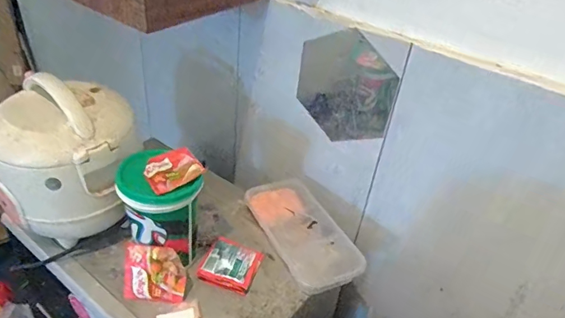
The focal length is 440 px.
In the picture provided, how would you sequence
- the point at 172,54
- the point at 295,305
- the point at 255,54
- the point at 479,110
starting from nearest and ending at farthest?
the point at 479,110
the point at 295,305
the point at 255,54
the point at 172,54

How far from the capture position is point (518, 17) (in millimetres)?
593

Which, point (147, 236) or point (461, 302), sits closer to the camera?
point (147, 236)

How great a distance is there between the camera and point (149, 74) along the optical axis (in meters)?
0.991

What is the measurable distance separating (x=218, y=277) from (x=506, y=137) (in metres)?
0.401

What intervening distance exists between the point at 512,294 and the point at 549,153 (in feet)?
0.692

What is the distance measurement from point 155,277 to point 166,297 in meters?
0.031

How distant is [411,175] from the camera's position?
655 millimetres

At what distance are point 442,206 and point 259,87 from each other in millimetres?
357

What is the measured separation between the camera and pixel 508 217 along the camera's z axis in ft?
1.888

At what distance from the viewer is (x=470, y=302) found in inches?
25.99

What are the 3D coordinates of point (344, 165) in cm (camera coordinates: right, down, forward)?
(10.0, 1.2, 73.8)

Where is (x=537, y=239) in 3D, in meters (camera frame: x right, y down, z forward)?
(0.310, 0.100, 0.570)

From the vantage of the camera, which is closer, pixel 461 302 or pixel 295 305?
pixel 295 305

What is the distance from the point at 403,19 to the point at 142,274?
50.6 centimetres

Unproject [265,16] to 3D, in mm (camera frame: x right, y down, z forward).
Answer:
(-29, -224, 715)

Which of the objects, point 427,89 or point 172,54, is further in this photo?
point 172,54

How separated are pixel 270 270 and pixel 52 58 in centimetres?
128.1

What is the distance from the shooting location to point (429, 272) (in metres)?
0.686

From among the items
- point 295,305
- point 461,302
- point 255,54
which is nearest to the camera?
point 295,305

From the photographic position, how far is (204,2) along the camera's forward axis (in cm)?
57.8

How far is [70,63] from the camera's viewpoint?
156.6 centimetres

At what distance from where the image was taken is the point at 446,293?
678 mm
